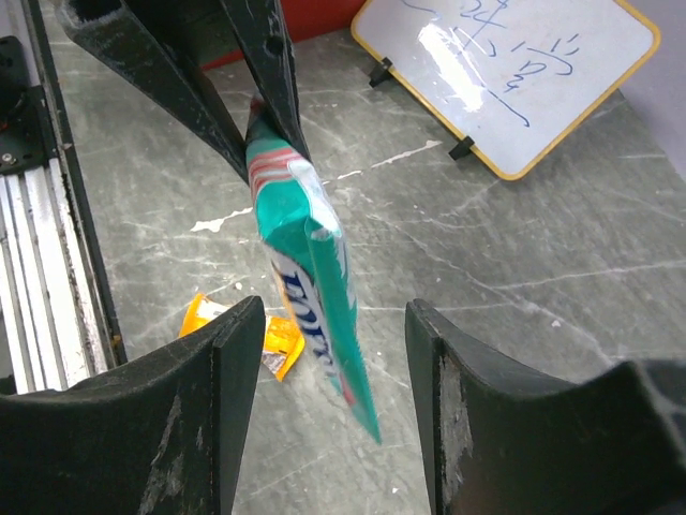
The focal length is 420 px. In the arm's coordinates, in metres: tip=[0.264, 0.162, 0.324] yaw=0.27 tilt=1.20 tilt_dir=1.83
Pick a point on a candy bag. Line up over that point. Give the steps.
Candy bag: at (311, 258)
Where the gripper would land: (341, 306)
Offset right in the image ~ -0.011 m
Offset up in the image ~ 0.016 m
Image right, in the arm's axes = (cos(yaw), sin(yaw)) = (cos(0.27), sin(0.27)) = (0.964, 0.267)
Image up, in the arm's axes = (-sin(yaw), cos(yaw)) = (-0.267, 0.964)
Move = offset right * image right + offset up * image up = -0.011 * (0.964, 0.267) + 0.016 * (-0.267, 0.964) = (-0.015, 0.012) m
Goal = tip + move = (0.264, 0.162) + (-0.015, 0.012) = (0.249, 0.174) m
Distance to move = sqrt((-0.015)**2 + 0.012**2) = 0.019 m
Lined up to begin with (within 0.02 m)? 0.019 < 0.02, so yes
